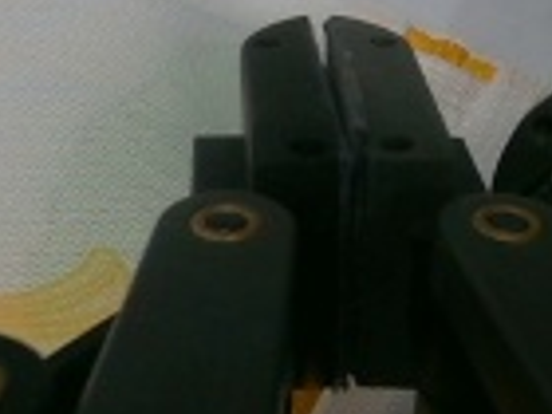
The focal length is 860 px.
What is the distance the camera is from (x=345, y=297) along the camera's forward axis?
0.073 metres

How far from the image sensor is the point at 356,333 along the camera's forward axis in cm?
7.4

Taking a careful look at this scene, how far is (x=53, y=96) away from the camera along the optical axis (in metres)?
0.113

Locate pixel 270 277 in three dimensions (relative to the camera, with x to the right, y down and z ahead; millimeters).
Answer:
(0, 5, 58)

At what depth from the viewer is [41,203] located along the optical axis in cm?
10.9

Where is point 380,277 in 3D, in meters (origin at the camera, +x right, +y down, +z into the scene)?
(0.008, 0.006, 0.071)

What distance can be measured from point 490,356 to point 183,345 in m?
0.019

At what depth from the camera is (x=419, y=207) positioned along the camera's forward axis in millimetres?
69

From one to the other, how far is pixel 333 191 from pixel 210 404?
0.025 metres

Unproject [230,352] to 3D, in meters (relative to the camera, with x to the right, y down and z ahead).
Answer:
(-0.003, 0.009, 0.052)

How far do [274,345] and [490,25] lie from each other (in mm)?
79

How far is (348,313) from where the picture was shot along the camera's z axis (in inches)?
2.87

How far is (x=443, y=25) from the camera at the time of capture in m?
0.118

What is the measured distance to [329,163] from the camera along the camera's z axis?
2.68 inches

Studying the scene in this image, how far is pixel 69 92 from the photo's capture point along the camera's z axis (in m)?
0.114
